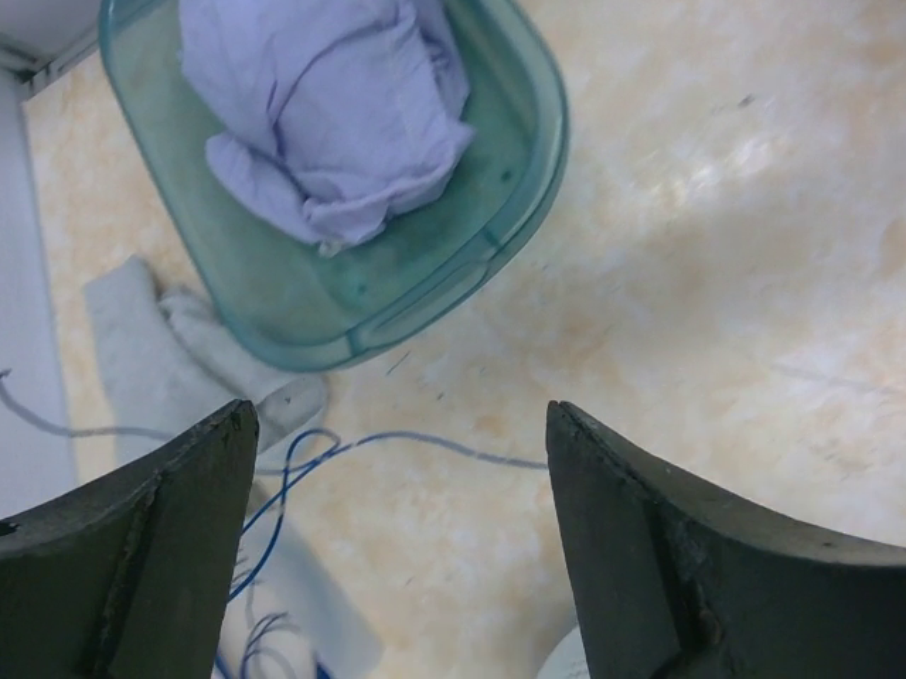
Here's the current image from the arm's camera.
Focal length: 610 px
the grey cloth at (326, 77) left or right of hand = left
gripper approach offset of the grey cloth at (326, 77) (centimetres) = 27
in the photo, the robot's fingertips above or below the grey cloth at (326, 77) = below
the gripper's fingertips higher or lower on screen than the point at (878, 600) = higher
